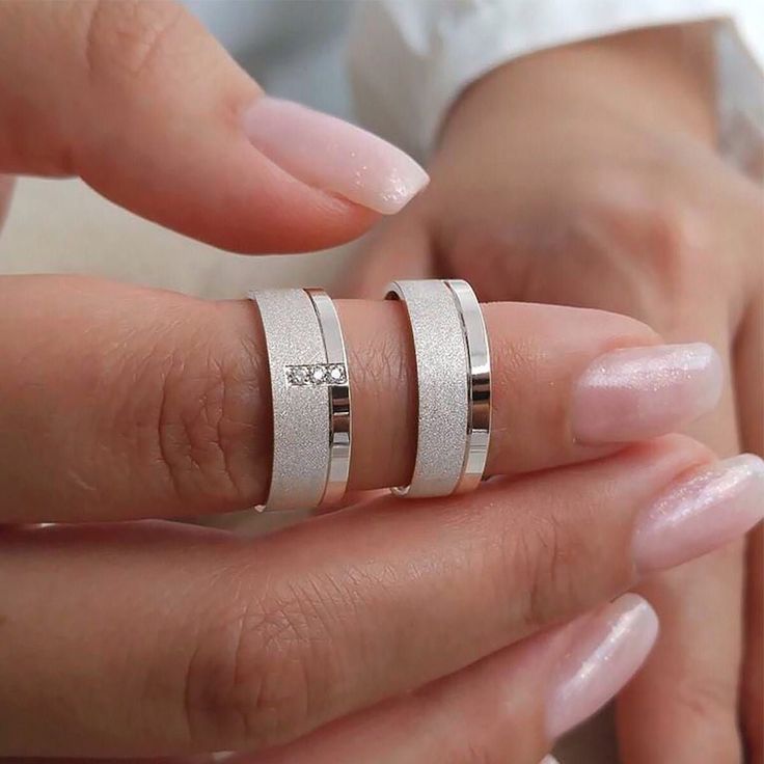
[request] Looking at this photo, is the spot at (130, 74) or the spot at (661, 287) farther from where the picture was taken?
[reply] the spot at (661, 287)
[request] What's the distance from my viewpoint to the ring with diamond accent located at (306, 399) (centimetres)?
[reply] 13.6 cm
[request] If I'm looking through this camera, how far away is the spot at (46, 297) (centimetres)?
[reply] 14.5 cm
[request] If I'm looking through this camera, how far away is the spot at (179, 404) (centimetres)?
[reply] 14.2 cm
